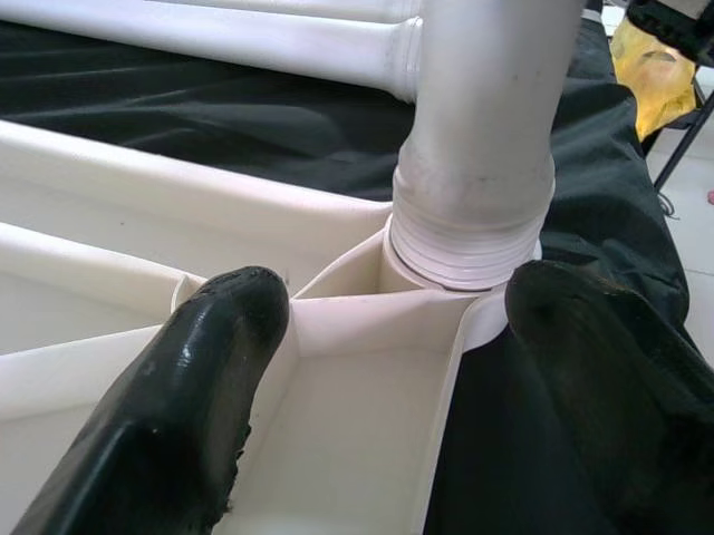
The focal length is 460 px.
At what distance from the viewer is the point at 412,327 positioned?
0.159 m

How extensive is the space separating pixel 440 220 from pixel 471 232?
0.033 feet

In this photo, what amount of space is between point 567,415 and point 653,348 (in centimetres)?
2.2

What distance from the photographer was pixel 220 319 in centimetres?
7.3

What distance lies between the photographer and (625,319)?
6.8 cm

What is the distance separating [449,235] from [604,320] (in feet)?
0.243

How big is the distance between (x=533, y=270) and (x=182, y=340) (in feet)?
0.229

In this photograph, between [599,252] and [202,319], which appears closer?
[202,319]

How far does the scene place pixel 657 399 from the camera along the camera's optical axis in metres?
0.060

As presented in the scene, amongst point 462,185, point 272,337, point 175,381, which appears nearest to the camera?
point 175,381

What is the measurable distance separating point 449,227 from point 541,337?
5.8 cm

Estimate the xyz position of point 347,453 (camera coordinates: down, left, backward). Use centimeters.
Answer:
(6.3, 0.5, -15.3)

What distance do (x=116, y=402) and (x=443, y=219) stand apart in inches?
4.04

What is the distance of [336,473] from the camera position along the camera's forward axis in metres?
0.150

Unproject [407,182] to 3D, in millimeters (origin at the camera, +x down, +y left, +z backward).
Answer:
(-26, -14, -138)

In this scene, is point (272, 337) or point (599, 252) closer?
point (272, 337)

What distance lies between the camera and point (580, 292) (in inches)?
3.00

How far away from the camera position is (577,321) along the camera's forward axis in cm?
7.6

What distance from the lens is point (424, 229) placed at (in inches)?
5.68

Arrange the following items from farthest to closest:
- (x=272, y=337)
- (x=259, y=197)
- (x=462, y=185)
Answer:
(x=259, y=197)
(x=462, y=185)
(x=272, y=337)

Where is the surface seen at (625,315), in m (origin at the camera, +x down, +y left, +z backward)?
(0.008, -0.040, -0.069)

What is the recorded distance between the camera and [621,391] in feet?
0.217

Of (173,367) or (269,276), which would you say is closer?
(173,367)
